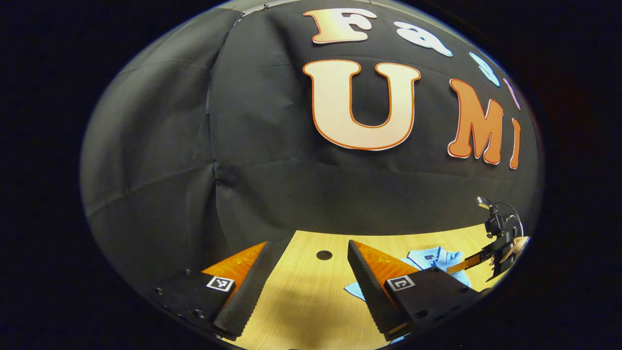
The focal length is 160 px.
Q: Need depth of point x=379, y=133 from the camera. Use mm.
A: Approx. 386mm.
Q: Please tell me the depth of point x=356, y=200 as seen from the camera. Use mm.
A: Approx. 495mm.
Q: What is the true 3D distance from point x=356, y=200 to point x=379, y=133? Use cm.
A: Approx. 25.2cm.
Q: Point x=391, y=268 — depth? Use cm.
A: Approx. 8.3cm.
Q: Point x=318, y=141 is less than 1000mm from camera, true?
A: Yes.
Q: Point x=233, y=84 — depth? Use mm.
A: Approx. 352mm.
